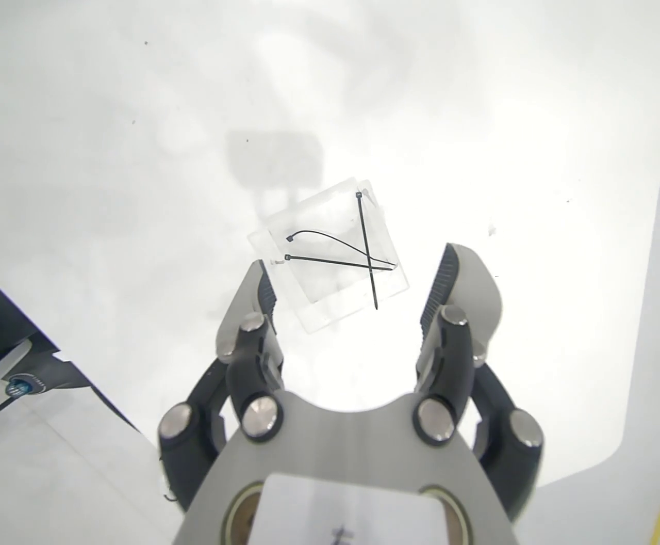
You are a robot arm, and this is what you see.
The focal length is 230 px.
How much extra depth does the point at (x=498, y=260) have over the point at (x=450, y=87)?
About 5.7 centimeters.

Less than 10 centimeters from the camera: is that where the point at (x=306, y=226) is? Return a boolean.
False

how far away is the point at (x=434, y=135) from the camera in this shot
About 19.3 centimeters.

